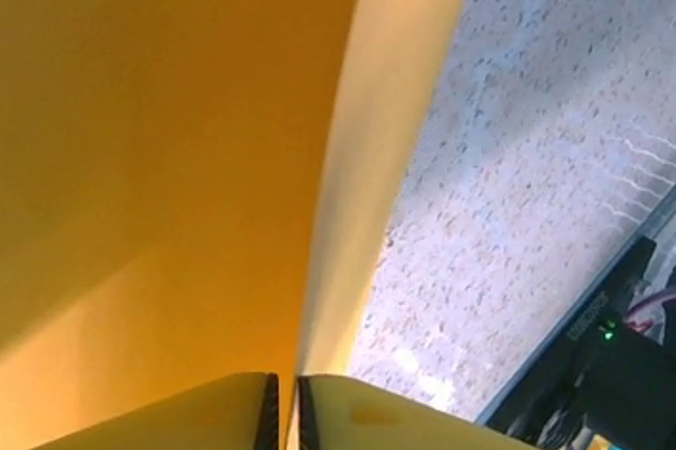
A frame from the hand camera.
Question: How far is the paper @ (147, 21) from the fingertips, broken down into sideways, up-down and forward-back (inches)? Return JSON. Count right and down and forward as positive.
Answer: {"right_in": -0.7, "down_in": -1.8, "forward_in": 0.6}

